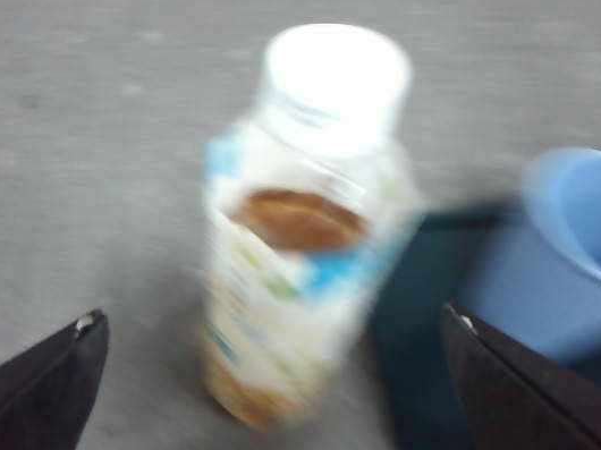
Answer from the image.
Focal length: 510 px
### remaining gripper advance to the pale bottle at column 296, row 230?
28 millimeters.

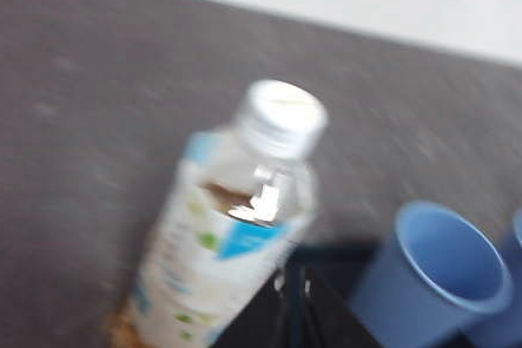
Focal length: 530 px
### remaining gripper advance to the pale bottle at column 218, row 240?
95 millimeters.

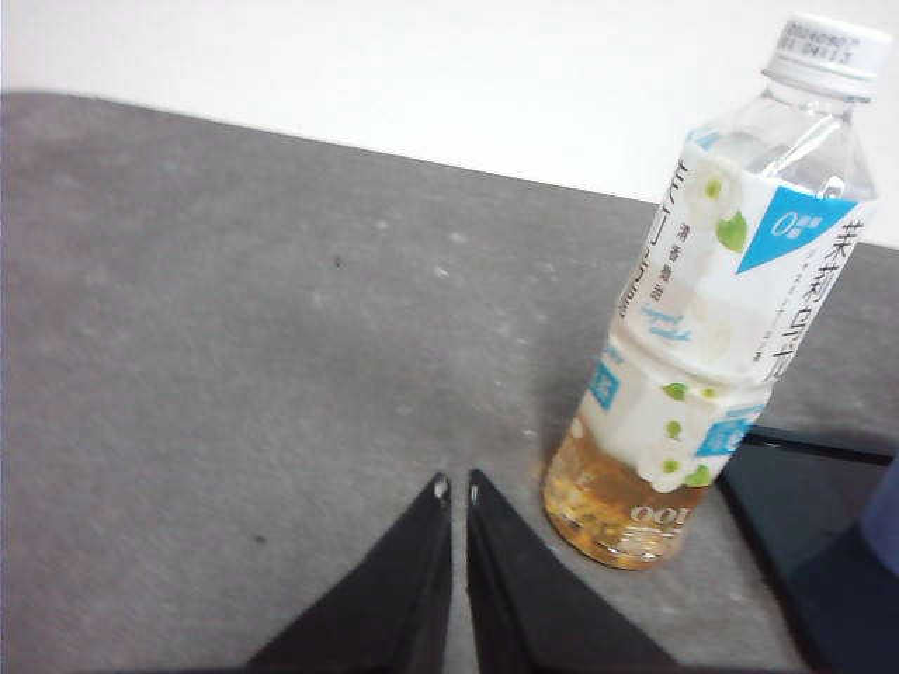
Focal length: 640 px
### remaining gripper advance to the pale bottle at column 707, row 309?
93 millimeters.

